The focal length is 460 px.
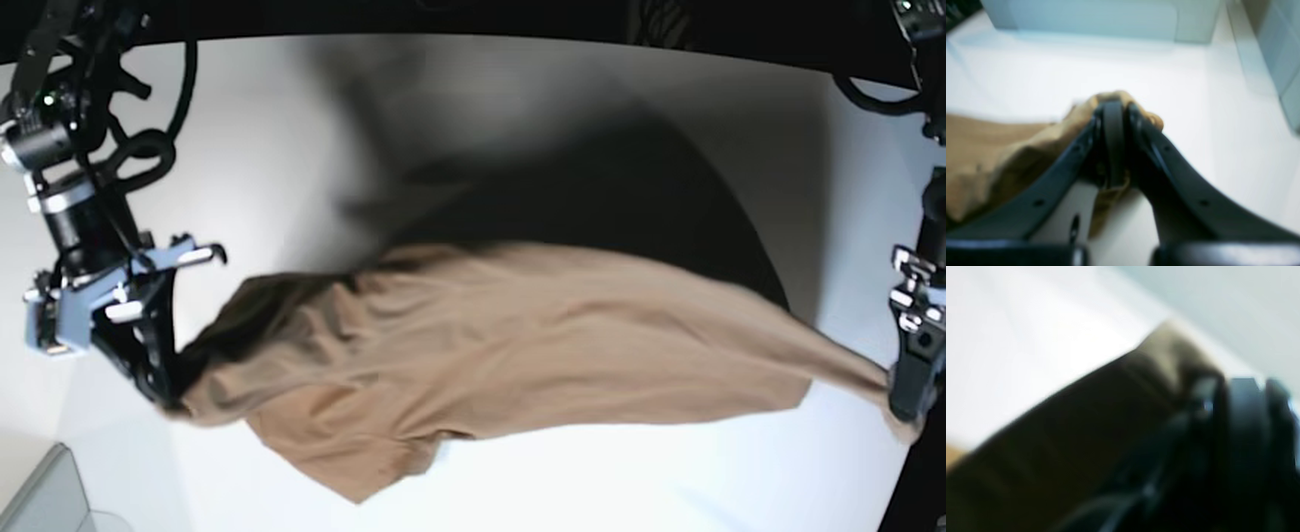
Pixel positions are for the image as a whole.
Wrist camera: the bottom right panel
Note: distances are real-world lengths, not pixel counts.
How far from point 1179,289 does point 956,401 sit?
406mm

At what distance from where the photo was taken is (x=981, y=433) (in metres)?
0.43

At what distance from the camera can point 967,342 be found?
1.631 feet

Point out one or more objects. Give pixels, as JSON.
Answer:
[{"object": "t-shirt", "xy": [1034, 464]}]

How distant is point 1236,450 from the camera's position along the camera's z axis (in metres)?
0.10

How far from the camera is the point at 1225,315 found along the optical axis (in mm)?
733

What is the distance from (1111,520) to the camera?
0.08m

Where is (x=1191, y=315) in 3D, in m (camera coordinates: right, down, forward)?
(0.111, -0.132, 0.749)

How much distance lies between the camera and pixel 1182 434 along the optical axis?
10.0 centimetres

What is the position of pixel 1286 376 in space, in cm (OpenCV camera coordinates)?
(27.8, -4.1, 76.1)

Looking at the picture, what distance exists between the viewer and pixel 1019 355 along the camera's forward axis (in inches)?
20.40

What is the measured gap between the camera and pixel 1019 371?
0.50 meters
